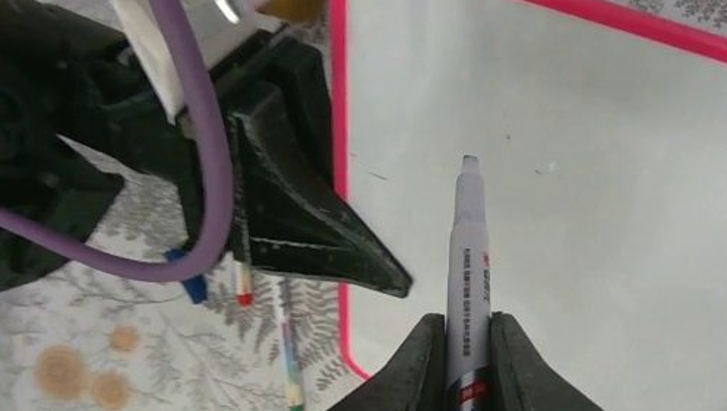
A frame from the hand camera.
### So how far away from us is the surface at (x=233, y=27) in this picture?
0.230 m

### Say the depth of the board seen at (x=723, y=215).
0.210 m

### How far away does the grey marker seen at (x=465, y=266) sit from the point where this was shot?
0.134 m

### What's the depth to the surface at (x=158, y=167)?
0.302 m

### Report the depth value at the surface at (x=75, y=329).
0.485 m

